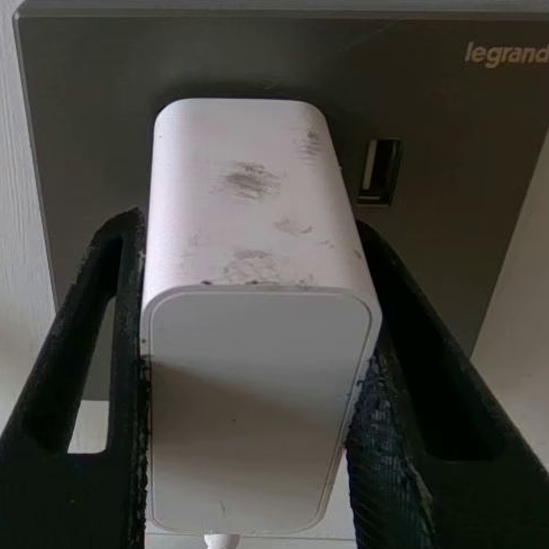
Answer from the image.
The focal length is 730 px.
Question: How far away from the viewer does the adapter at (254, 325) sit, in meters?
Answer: 0.092

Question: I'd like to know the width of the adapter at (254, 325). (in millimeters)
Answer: 30

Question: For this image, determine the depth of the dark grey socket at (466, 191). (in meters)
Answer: 0.130

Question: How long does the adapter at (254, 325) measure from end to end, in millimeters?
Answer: 71

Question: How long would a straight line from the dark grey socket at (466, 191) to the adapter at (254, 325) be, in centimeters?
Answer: 6.0

